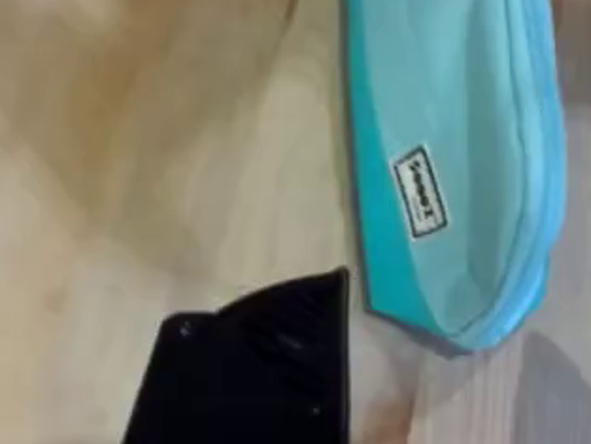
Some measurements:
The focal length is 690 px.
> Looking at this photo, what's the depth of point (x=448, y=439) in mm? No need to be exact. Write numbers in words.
Two hundred seventy millimetres
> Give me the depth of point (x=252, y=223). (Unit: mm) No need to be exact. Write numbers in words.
Two hundred ninety-six millimetres
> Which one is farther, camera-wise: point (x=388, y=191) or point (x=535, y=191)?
Point (x=388, y=191)
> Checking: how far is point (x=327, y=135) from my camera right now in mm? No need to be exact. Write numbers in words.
Three hundred fifteen millimetres
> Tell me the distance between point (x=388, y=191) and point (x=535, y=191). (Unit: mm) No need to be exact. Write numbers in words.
Sixty-eight millimetres
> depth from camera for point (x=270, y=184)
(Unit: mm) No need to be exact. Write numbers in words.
Three hundred three millimetres
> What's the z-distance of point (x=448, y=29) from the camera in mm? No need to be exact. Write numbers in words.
Two hundred forty-nine millimetres
